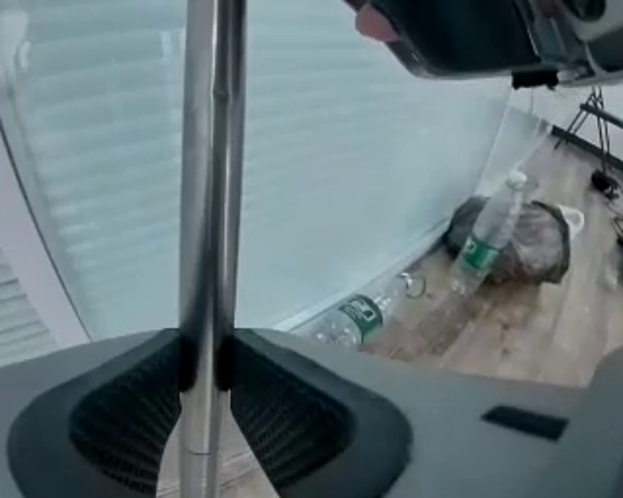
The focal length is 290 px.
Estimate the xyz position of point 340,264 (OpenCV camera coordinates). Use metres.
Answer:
(0.058, 0.031, 0.616)

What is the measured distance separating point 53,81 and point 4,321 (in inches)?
9.80

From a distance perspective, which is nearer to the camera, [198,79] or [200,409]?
[198,79]

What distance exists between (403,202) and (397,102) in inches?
10.02

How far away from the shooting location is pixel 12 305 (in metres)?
0.192

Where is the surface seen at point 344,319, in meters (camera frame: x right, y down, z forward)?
(0.067, 0.137, 0.608)

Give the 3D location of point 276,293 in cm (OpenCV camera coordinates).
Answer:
(-5.9, 7.9, 52.2)

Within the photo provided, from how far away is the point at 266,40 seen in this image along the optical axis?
231mm

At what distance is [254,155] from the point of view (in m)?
0.305

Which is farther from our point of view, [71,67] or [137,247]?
[137,247]

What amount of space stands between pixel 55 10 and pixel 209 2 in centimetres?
14.8

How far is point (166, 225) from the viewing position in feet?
0.908

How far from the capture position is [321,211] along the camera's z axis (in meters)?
0.454

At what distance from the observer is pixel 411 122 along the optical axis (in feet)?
1.591

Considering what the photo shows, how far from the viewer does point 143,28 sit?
0.153m

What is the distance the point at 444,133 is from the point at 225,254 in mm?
637

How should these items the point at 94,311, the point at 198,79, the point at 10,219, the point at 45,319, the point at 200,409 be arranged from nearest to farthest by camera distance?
the point at 198,79 < the point at 200,409 < the point at 10,219 < the point at 45,319 < the point at 94,311

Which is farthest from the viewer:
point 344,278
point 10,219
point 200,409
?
point 344,278

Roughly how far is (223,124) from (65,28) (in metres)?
0.168

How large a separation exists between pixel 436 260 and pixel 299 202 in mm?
665

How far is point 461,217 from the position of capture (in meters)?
0.900

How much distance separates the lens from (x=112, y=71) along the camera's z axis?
156mm
